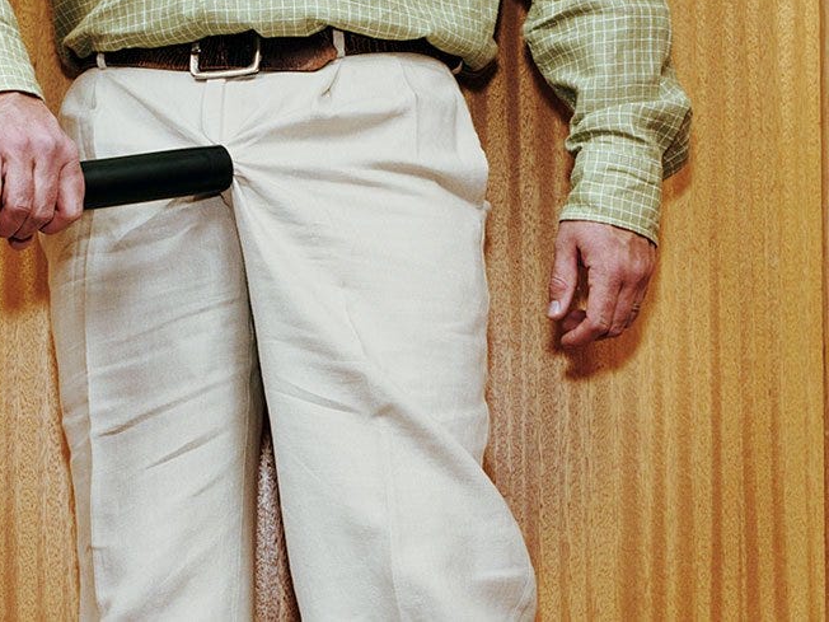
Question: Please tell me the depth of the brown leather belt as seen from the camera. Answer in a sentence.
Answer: The estimated depth of the brown leather belt from the camera is 191 cm.

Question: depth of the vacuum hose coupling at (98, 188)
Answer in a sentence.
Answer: Along the camera's viewing axis, the vacuum hose coupling at (98, 188) is 175 cm out.

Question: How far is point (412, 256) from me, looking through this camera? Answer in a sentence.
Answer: The z-distance from the camera to point (412, 256) is 184 cm.

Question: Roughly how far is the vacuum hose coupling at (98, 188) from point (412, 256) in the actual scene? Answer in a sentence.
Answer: The segment joining the vacuum hose coupling at (98, 188) and point (412, 256) has a length of 31 cm.

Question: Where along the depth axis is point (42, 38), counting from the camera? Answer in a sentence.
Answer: Point (42, 38) sits 213 cm from the camera.

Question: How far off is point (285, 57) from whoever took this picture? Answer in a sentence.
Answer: Point (285, 57) is at a depth of 191 cm.

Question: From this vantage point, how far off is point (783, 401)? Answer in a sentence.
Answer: The depth of point (783, 401) is 210 cm.

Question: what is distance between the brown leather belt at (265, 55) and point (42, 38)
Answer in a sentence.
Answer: The distance separating the brown leather belt at (265, 55) and point (42, 38) is roughly 32 cm.

